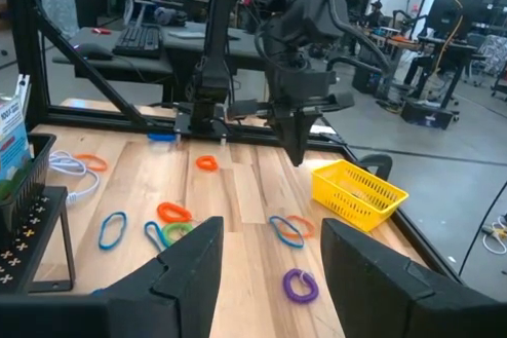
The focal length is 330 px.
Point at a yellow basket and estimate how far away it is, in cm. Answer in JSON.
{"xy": [339, 190], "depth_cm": 58.7}
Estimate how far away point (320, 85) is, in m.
0.42
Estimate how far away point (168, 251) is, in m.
0.08
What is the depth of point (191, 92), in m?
0.76
